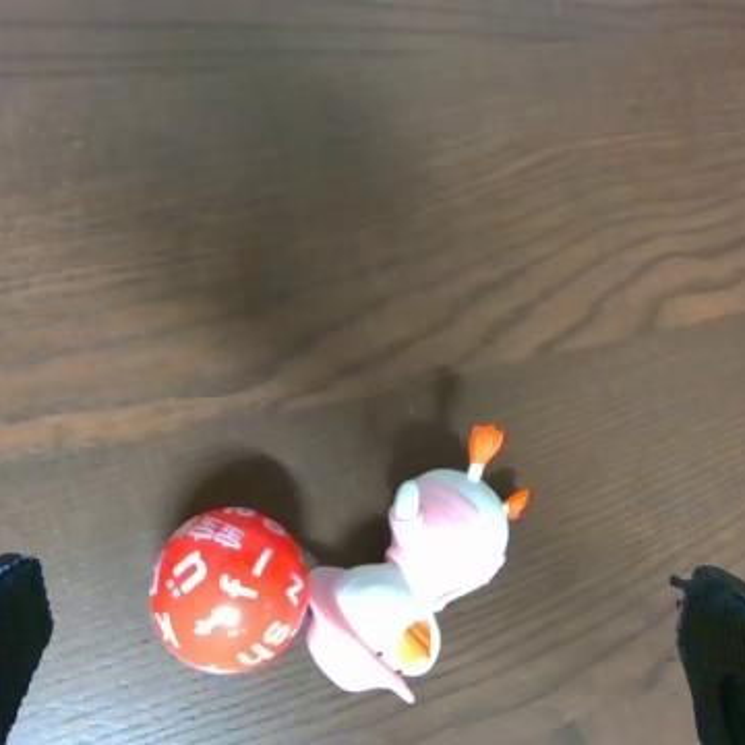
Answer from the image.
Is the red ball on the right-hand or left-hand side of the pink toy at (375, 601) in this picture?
Left.
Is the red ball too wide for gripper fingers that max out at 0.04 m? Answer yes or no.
Yes.
